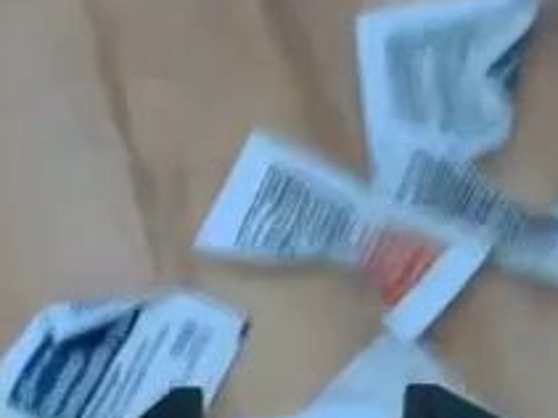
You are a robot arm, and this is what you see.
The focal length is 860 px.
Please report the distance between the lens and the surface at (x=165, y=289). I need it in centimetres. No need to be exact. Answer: 20 centimetres
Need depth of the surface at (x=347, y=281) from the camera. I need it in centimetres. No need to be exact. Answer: 20 centimetres
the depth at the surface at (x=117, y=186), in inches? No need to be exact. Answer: 9 inches
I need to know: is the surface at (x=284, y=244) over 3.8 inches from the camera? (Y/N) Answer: Y
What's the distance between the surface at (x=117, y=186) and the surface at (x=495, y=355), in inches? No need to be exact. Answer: 4 inches
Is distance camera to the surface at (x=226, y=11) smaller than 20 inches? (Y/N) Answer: Y
